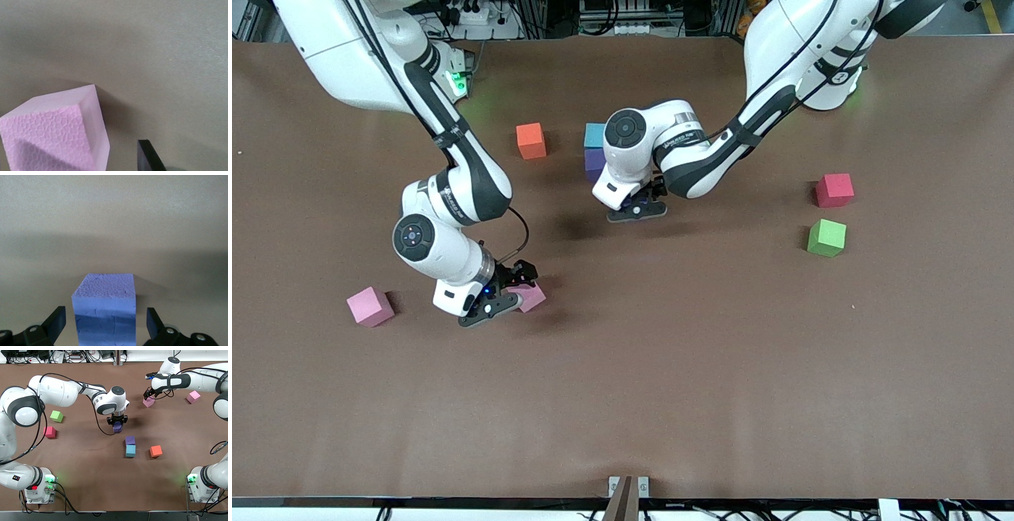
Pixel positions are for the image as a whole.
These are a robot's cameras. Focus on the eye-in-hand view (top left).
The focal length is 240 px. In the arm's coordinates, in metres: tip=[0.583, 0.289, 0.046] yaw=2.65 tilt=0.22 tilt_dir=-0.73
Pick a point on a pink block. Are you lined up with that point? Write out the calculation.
Pink block: pixel (55, 155)
Where the gripper would land: (68, 143)
Error right in the image ≈ -0.006 m
Error up in the image ≈ -0.004 m
Image right, in the arm's axes = (cos(yaw), sin(yaw)) = (cos(2.65), sin(2.65)) = (-0.882, 0.472)
Image up, in the arm's axes = (-sin(yaw), cos(yaw)) = (-0.472, -0.882)
Move = error right × image right + error up × image up = -0.006 × (-0.882, 0.472) + (-0.004) × (-0.472, -0.882) = (0.007, 0.001) m
Goal = tip + move = (0.583, 0.289) + (0.007, 0.001) = (0.590, 0.290) m
Distance to move = √(0.007² + 0.001²) = 0.007 m
Lined up (within 0.02 m)? 0.007 < 0.02, so yes
